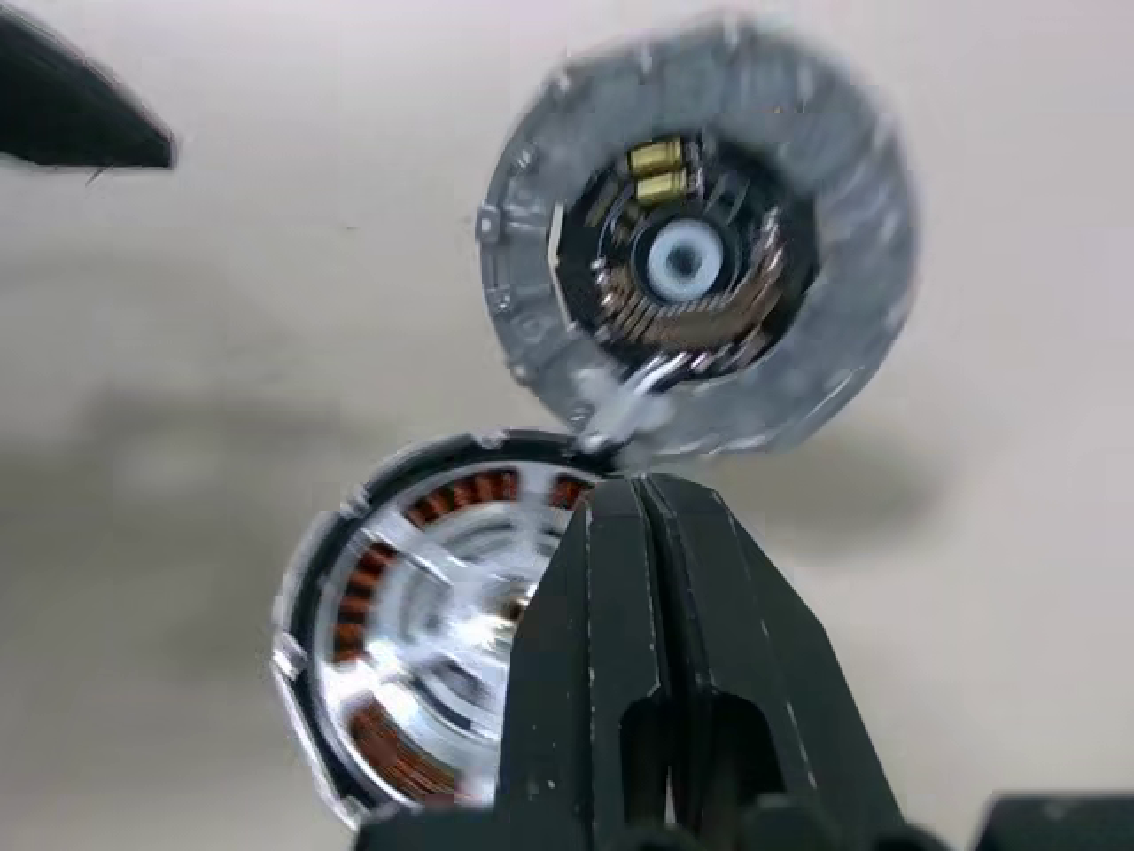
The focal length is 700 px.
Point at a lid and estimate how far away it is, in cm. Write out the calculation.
Pixel: (700, 266)
Edges: (480, 252), (913, 224)
Span in the image = √((913 - 480)² + (252 - 224)²) = 434 px
True span ≈ 8.5 cm
Distance = focal length × true span / span in the image = 700 × 8.5 / 434 = 13.7 cm
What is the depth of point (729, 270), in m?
0.142
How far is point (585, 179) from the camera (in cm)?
14.2
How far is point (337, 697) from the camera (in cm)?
12.3
